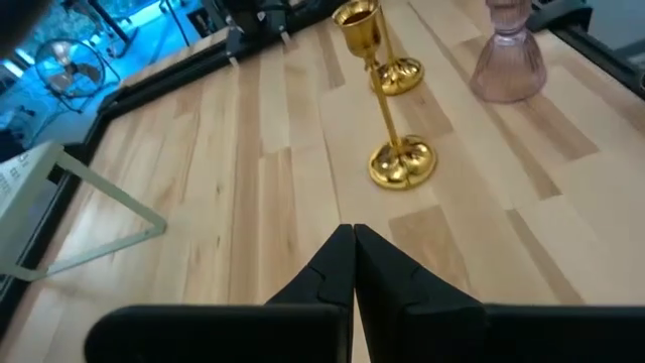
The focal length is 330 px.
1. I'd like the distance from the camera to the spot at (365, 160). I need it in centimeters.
35.6 centimeters
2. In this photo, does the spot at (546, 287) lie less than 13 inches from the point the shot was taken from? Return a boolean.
true
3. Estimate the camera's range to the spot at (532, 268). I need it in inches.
9.2 inches
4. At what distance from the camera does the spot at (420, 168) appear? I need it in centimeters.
31.1 centimeters
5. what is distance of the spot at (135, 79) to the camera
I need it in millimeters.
788 millimeters
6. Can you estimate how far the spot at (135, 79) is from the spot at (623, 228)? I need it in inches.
36.3 inches
